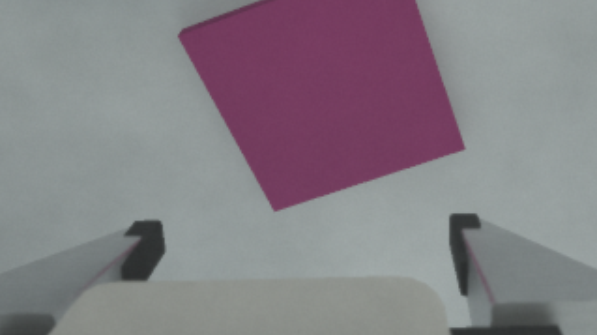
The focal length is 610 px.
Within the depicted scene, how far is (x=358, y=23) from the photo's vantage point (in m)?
0.241

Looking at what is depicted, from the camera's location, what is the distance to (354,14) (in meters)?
0.239

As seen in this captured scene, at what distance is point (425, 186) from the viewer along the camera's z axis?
0.962 ft

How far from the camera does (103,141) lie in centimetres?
28.9

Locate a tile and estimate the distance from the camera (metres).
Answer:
[328,83], 0.257 metres
